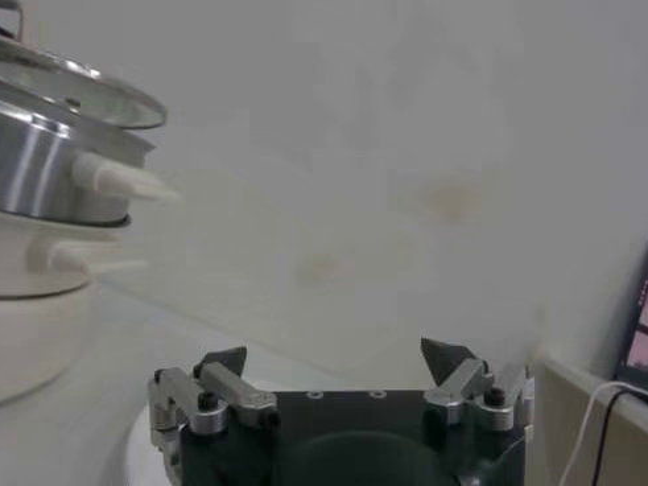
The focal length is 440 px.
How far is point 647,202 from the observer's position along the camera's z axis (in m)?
0.726

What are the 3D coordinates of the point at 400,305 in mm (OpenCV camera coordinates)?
(122, 100, 697)

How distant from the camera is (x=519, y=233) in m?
0.707

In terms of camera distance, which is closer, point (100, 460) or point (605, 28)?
point (100, 460)

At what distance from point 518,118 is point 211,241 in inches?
20.41

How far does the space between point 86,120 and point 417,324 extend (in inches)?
21.96

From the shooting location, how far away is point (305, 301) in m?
0.684

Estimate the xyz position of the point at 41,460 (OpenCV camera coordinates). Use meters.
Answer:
(-0.188, 0.144, 0.280)

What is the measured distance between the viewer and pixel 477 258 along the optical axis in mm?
703

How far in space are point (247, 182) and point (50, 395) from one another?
40.1 centimetres

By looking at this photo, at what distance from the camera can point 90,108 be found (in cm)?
31.3

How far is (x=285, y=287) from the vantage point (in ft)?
2.230

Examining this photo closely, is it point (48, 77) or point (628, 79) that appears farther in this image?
point (628, 79)

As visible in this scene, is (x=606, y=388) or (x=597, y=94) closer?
(x=606, y=388)

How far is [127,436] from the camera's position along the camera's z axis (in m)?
0.338

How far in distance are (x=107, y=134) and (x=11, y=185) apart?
7.4 centimetres

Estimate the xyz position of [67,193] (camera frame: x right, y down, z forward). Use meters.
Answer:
(-0.173, -0.033, 0.290)

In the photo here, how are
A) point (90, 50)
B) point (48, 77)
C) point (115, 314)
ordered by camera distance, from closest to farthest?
point (48, 77) → point (115, 314) → point (90, 50)

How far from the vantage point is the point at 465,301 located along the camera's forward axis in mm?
706

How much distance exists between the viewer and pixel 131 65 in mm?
662

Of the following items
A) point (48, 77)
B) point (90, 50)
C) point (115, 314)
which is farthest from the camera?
point (90, 50)

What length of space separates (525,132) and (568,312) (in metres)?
0.303

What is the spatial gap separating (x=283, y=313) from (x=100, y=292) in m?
0.266
